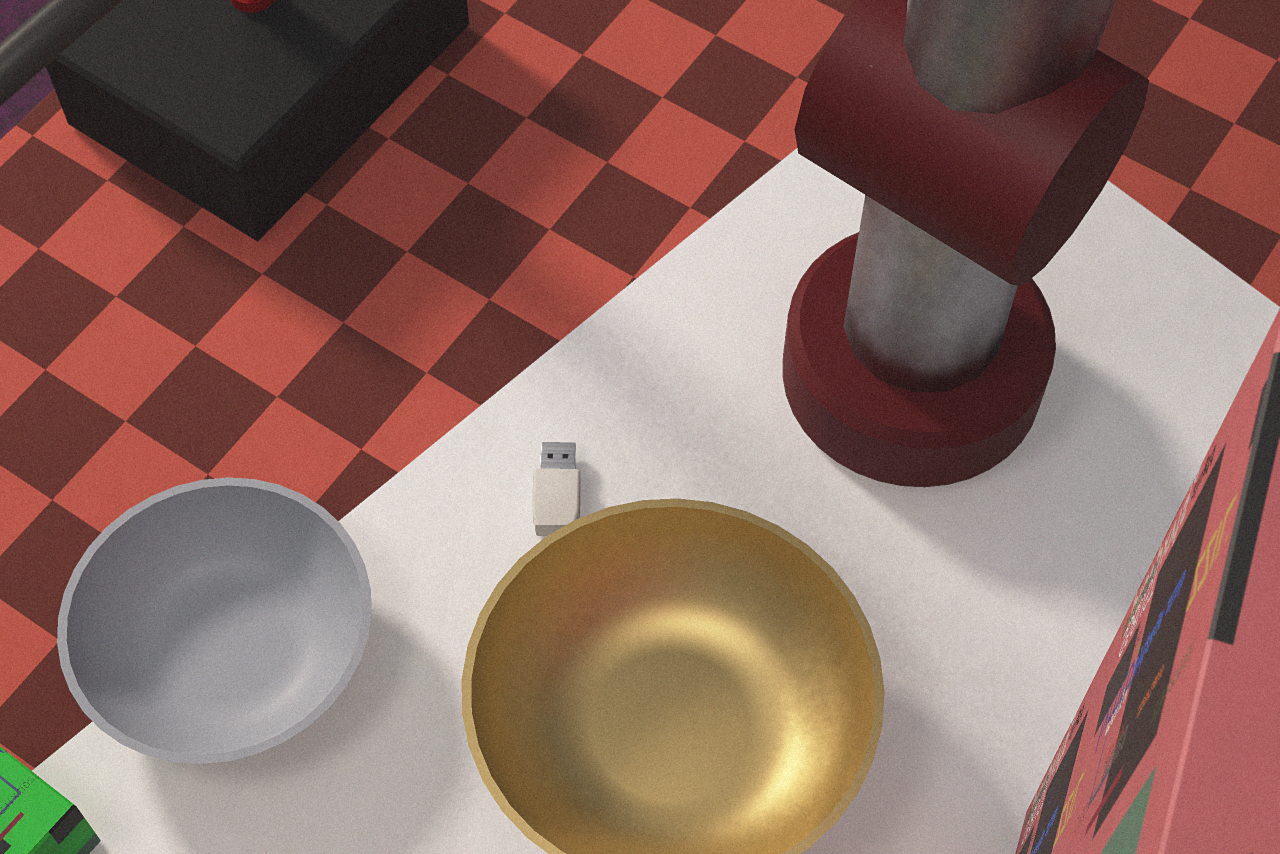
Question: Compute the depth of the USB stick near 556,488 in camera coordinates. [m] Digits only.
Answer: 0.69

Question: Give the depth of the bowl near 214,620 relative to the camera. [m] Digits only.
Answer: 0.67

Question: What's the distance to the spot at pixel 116,329 from the camera position? [m] Digits only.
Answer: 0.73

